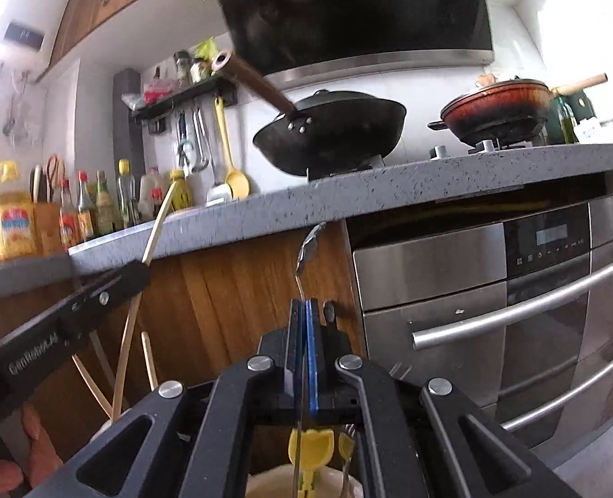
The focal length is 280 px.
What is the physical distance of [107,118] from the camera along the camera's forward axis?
81.3 centimetres

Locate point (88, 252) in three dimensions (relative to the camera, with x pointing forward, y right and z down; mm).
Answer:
(345, -342, 8)

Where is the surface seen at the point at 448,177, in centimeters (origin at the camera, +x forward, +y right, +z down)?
(26.8, 15.2, -7.6)

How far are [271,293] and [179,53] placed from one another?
939 millimetres

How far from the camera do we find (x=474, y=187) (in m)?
0.265

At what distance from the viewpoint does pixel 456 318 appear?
1.034 ft

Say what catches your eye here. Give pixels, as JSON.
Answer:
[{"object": "thin metal spoon", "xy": [310, 243]}]

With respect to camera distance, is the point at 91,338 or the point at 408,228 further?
the point at 91,338

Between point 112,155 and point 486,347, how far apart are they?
4.042ft

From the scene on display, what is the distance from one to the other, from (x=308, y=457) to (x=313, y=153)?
50.3 centimetres

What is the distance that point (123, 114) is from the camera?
833 mm

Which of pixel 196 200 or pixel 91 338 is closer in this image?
pixel 91 338

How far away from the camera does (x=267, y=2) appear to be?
60.3 centimetres

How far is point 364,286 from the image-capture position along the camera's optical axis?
1.065ft

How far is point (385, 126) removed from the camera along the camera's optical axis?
517 mm

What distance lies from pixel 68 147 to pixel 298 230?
0.919 m

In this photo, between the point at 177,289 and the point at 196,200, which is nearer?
the point at 177,289

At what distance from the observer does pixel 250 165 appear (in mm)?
892
